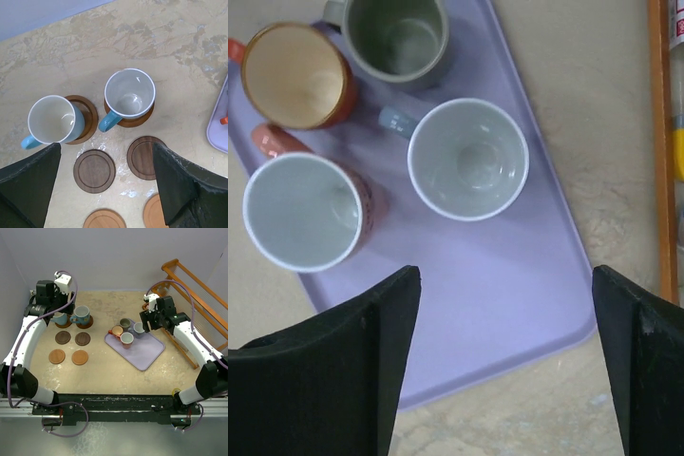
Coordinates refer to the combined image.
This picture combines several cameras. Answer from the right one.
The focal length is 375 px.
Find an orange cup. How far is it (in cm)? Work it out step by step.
Position in the image: (294, 76)
Edge pixels: (268, 27), (322, 127)
Size in the image = √((322 - 268)² + (127 - 27)²) = 114 px
Physical size ≈ 6.7 cm
Depth = focal length · physical size / size in the image = 375 · 6.7 / 114 = 22.0 cm
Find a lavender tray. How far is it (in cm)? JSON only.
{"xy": [512, 285], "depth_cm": 31.2}
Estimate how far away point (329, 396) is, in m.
0.07
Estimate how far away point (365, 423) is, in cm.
9.3
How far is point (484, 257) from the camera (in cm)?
30.8
